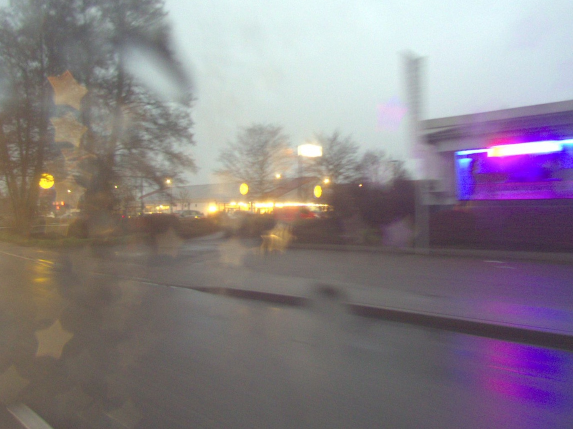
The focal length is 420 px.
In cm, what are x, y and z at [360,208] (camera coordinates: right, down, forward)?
(267, -21, 1543)

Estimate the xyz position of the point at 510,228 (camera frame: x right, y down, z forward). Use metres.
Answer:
(6.20, 0.36, 12.03)

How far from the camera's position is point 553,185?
13.5m

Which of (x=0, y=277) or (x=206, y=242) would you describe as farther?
(x=206, y=242)

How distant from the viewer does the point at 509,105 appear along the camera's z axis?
1401 centimetres

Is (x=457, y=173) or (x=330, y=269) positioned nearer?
(x=330, y=269)

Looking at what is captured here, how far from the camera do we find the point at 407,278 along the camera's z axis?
31.4ft

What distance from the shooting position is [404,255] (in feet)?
44.0

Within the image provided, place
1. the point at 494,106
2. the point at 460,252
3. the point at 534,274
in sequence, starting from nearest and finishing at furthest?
the point at 534,274, the point at 460,252, the point at 494,106

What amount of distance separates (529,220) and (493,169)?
225 inches

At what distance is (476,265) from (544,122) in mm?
4698

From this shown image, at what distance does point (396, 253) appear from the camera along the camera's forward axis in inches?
538

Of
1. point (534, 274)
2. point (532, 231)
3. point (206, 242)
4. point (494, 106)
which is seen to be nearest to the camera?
point (534, 274)

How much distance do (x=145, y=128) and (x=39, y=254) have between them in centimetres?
887

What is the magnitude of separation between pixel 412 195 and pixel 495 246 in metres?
3.47

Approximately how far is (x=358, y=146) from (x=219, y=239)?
15.6m

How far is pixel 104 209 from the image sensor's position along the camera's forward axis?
22.6 m

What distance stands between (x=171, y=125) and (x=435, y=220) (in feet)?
49.0

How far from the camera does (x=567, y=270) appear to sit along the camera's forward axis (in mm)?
10734

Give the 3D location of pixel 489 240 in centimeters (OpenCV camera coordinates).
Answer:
(567, 71, 1213)

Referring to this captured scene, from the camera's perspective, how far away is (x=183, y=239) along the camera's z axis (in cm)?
2109

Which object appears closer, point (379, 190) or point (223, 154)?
point (379, 190)

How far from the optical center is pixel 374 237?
571 inches
